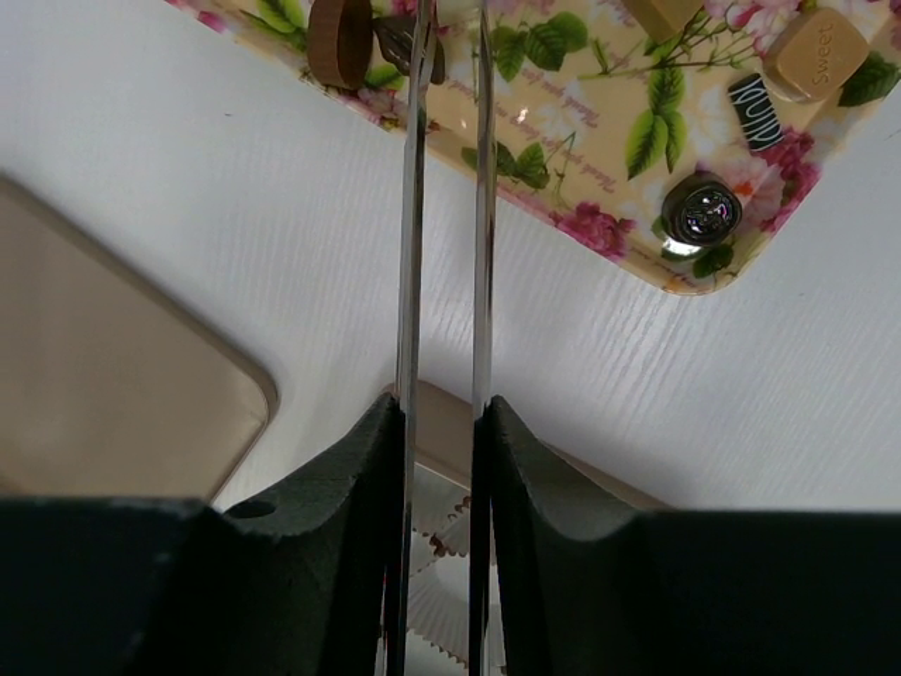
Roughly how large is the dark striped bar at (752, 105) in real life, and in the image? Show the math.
Actual size ≈ 2.6 cm
Endpoints: (742, 78), (769, 147)
Apparent size = sqrt((769 - 742)^2 + (147 - 78)^2) = 74 px
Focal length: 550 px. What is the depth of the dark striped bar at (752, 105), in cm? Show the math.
Depth = focal length * actual size / apparent size = 550 * 2.6 / 74 = 19.3 cm
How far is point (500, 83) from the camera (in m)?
0.211
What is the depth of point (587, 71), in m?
0.205
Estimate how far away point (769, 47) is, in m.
0.195
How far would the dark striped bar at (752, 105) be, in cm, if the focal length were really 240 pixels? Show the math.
Depth = focal length * actual size / apparent size = 240 * 2.6 / 74 = 8.4 cm
